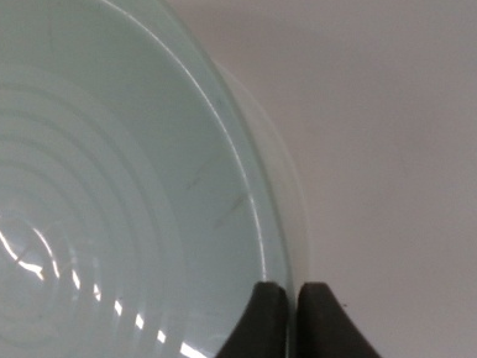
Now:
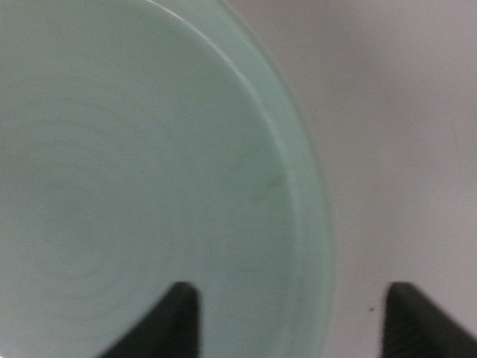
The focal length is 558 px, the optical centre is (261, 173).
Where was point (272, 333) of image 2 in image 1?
hidden
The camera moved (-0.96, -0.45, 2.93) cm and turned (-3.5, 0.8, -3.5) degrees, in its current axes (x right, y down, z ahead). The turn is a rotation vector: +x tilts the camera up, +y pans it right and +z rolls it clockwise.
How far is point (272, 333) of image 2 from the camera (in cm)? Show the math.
Match in image 1: hidden, so can't triangulate
Depth ≈ 18.6 cm
